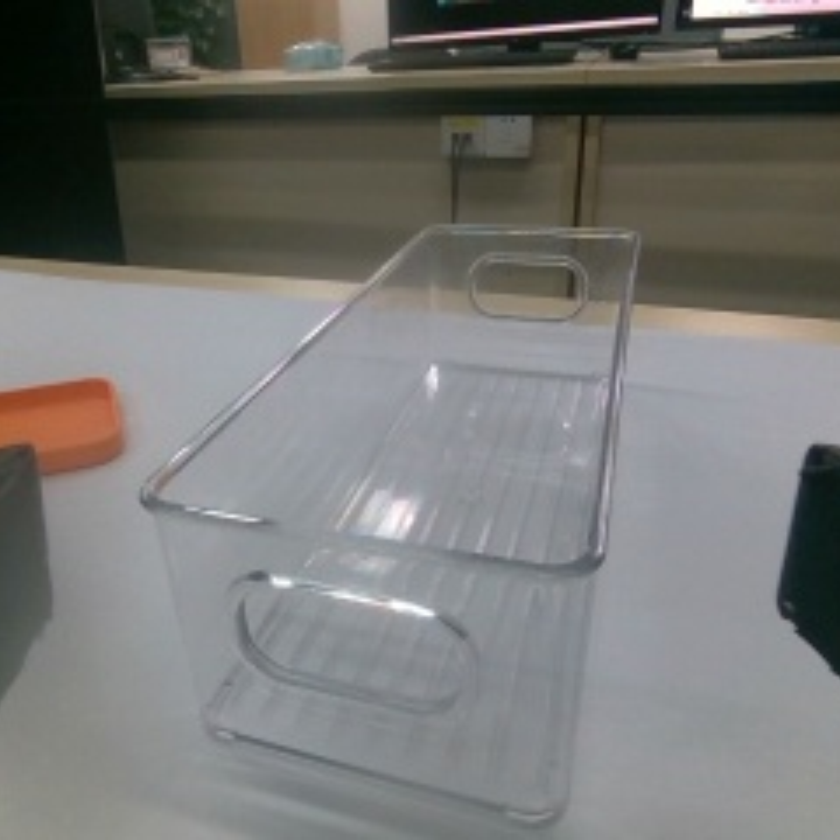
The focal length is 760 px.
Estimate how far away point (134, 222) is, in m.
1.815
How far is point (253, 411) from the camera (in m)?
0.214
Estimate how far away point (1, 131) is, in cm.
142.3
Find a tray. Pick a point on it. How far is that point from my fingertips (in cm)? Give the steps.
Where the fingertips would meet: at (402, 463), depth ≈ 11.2 cm
Tray: at (383, 505), depth ≈ 28.9 cm
Forward = object depth − fingertip depth = 28.9 − 11.2 = 17.7 cm
Right of the fingertips ≈ 0.7 cm
Down from the fingertips ≈ 2.6 cm
Distance = √(forward² + right² + down²) = √(17.7² + 0.7² + 2.6²) = 17.9 cm
